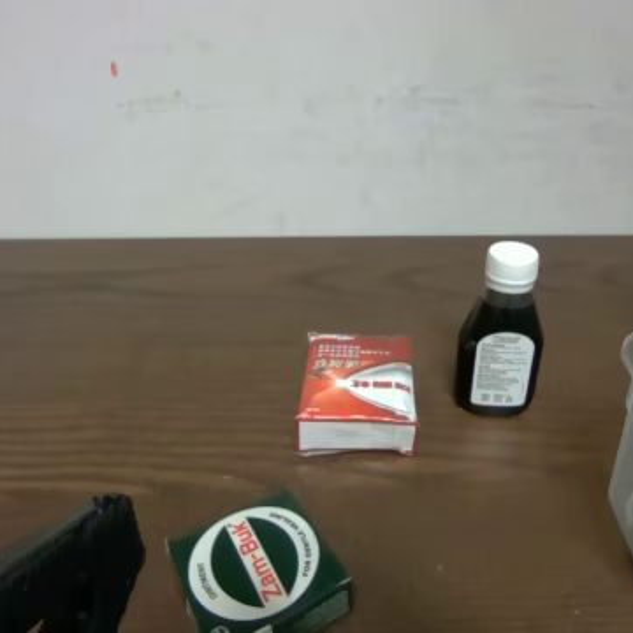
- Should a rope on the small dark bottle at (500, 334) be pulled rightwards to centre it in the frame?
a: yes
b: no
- b: no
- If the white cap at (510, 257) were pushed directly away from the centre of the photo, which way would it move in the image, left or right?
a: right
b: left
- a: right
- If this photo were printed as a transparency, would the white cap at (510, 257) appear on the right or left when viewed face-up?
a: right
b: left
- a: right
